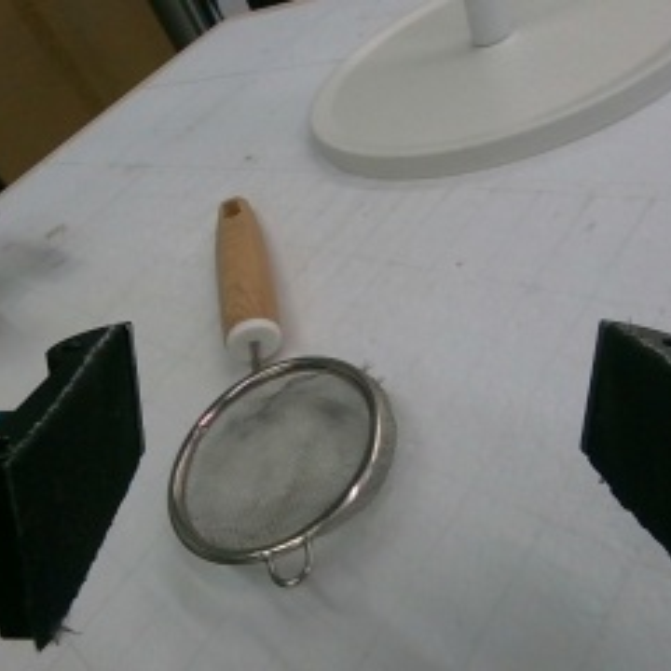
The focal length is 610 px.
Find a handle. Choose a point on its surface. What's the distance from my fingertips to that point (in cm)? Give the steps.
Where the fingertips would meet: pixel (346, 370), depth: about 11.2 cm
Handle: pixel (253, 328), depth: about 21.3 cm
Ahead = object depth - fingertip depth = 21.3 - 11.2 = 10.1 cm
Right of the fingertips: about -2.5 cm
Down from the fingertips: about -0.9 cm
Total distance = sqrt(ahead^2 + right^2 + down^2) = sqrt(10.1^2 + (-2.5)^2 + (-0.9)^2) = 10.4 cm
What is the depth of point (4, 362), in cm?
31.9
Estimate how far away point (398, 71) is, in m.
0.336
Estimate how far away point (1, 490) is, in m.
0.064
